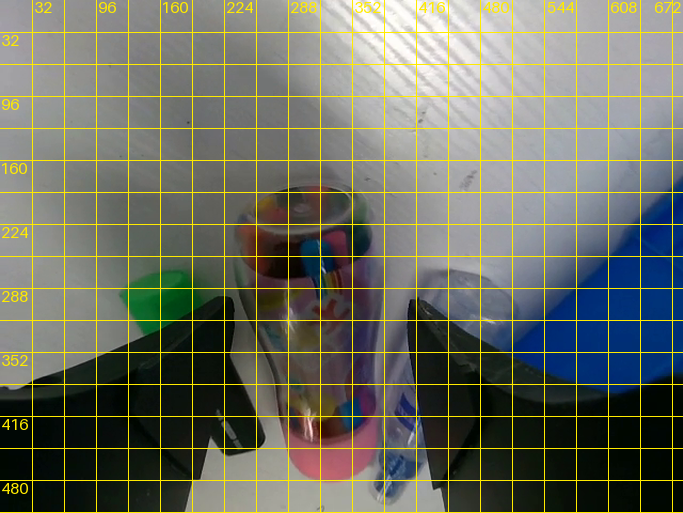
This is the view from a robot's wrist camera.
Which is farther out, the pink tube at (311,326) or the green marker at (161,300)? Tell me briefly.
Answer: The more distant is the green marker.
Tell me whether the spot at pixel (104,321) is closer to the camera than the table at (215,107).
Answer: No.
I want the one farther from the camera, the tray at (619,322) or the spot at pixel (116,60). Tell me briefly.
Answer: The tray at (619,322) lies farther out.
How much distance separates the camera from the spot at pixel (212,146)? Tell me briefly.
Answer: 5.6 inches.
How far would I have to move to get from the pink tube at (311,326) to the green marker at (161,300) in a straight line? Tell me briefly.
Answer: Roughly 2.4 inches in a straight line.
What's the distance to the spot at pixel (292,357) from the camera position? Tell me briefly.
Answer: Roughly 5.5 inches from the viewpoint.
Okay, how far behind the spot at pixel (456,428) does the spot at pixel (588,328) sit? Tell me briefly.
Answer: Estimated 3.3 inches.
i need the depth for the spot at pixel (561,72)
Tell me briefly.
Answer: 5.5 inches, roughly.
